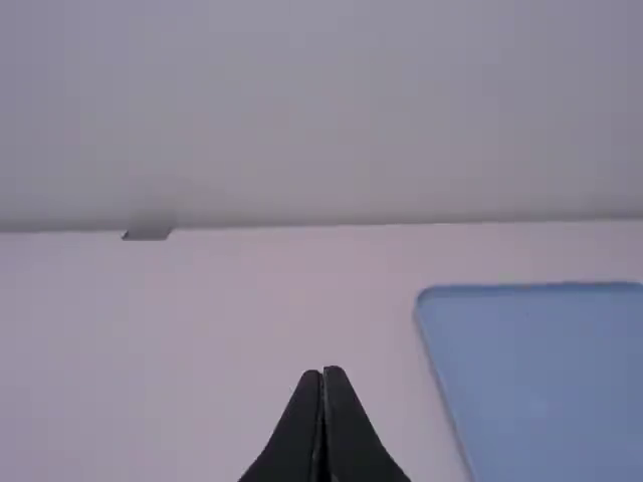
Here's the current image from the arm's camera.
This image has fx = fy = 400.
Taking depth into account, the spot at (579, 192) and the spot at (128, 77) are 65.9 centimeters apart.
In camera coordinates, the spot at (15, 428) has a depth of 30.0 centimeters.
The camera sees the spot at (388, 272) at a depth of 47.2 centimeters.
